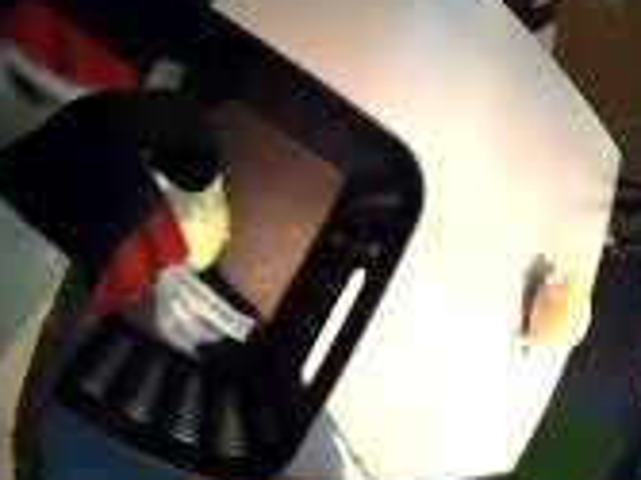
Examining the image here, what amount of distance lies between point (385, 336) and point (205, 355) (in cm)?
19.3

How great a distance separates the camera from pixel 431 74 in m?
0.31

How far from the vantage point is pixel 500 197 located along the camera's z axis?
0.34 meters

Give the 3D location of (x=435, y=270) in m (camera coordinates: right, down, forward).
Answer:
(0.136, 0.038, 0.327)

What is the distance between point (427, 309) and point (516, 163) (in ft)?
0.80

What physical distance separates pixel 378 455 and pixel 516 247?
1.128ft

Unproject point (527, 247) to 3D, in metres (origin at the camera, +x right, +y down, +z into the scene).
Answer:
(0.294, 0.012, 0.347)

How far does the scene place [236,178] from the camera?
25.9cm

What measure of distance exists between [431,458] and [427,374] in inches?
5.94

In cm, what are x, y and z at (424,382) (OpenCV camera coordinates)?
(12.4, 18.3, 32.8)

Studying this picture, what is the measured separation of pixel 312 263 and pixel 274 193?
71 mm

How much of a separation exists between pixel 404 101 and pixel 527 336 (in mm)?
356

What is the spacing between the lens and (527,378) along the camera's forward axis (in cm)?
35.4

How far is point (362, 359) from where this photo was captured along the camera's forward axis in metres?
0.32

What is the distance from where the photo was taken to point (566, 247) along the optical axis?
1.176 feet

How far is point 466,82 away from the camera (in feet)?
1.06

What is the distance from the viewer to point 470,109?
324 mm

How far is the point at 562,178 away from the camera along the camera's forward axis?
353 millimetres
